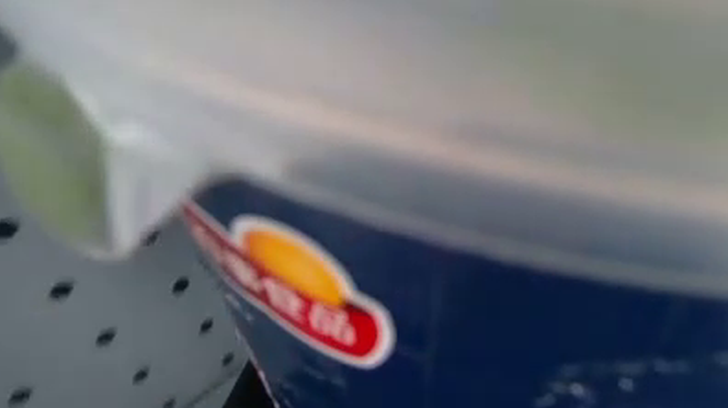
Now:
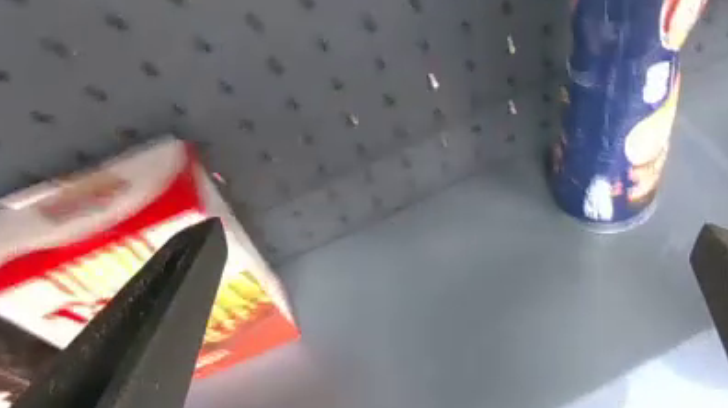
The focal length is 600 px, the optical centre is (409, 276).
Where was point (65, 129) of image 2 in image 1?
out of view
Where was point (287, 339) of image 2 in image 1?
out of view
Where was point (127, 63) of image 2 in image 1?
out of view
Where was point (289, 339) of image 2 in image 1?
out of view
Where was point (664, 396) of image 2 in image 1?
out of view
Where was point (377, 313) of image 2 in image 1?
out of view
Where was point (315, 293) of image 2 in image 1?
out of view
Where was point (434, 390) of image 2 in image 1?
out of view
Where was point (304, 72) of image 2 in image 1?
out of view
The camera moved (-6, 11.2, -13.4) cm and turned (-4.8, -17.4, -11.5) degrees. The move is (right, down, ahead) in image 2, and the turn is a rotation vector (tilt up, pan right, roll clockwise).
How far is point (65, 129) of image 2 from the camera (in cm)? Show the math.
Match in image 1: out of view, so can't triangulate
Estimated depth ≈ 26.2 cm
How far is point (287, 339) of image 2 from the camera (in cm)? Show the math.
Match in image 1: out of view, so can't triangulate
Estimated depth ≈ 35.4 cm
